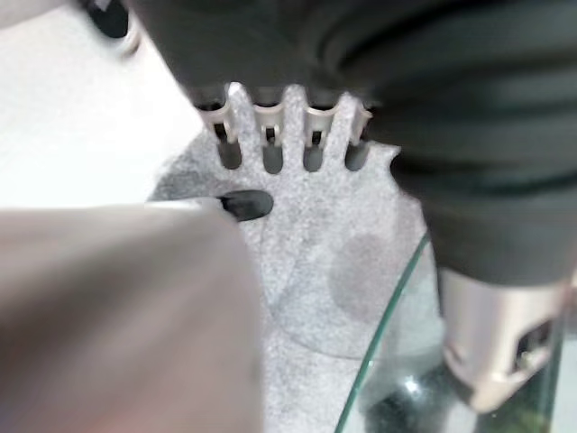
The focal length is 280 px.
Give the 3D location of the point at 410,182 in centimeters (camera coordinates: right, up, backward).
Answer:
(2.1, 0.9, -5.2)

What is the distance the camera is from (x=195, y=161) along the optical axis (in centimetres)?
60.0

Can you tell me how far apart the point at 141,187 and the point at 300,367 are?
540 millimetres

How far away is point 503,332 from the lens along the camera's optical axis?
0.06 m

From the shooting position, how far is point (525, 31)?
32mm

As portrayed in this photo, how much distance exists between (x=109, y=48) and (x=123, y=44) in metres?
0.03

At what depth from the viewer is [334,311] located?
2.237ft

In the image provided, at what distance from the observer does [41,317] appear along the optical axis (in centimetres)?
7.3

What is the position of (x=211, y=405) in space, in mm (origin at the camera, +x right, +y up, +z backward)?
(-38, -76, -125)

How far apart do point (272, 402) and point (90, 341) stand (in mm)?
685

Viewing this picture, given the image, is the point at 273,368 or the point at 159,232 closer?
the point at 159,232

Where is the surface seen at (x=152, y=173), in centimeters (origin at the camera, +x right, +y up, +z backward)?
(-30.1, 12.6, -59.3)

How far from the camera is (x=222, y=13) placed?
0.162ft

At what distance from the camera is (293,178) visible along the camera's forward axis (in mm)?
641

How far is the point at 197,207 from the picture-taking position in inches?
8.59

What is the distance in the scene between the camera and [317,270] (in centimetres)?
66.7

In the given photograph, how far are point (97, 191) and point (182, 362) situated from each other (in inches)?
23.79

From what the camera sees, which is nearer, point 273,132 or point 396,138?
point 396,138

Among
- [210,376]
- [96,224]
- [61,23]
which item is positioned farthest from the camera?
[61,23]

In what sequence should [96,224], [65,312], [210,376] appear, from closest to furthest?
1. [65,312]
2. [96,224]
3. [210,376]

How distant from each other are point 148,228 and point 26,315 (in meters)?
0.07

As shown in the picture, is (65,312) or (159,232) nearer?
(65,312)

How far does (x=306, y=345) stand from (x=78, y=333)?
0.64m
